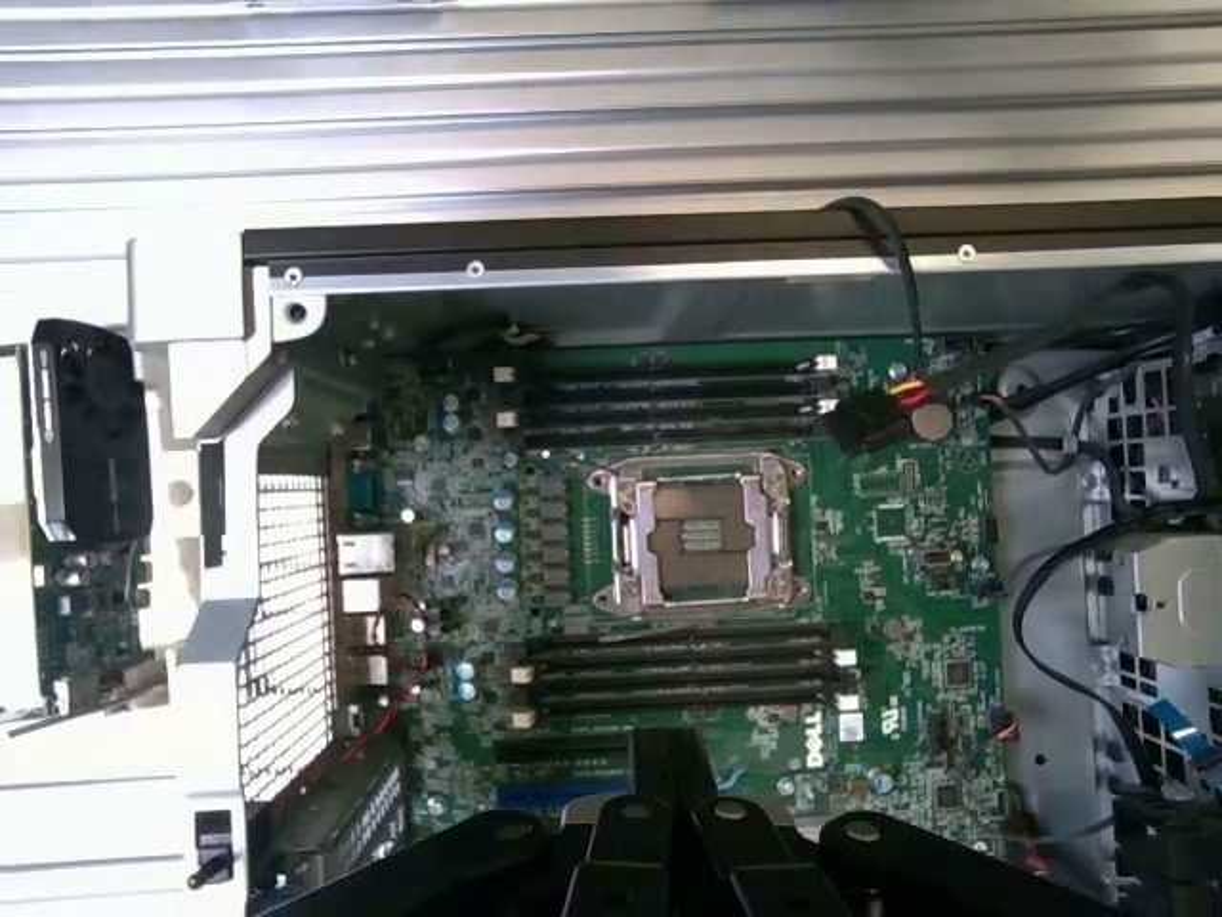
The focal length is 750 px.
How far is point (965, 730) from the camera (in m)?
0.363
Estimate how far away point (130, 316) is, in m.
0.209
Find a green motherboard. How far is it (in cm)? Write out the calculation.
Position in the image: (638, 543)
Opposite edges: (398, 608), (998, 592)
Apparent size = √((998 − 398)² + (608 − 592)²) = 600 px
Actual size ≈ 28.4 cm
Distance = focal length × actual size ÷ apparent size = 750 × 28.4 ÷ 600 = 35.5 cm
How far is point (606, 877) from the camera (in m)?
0.086
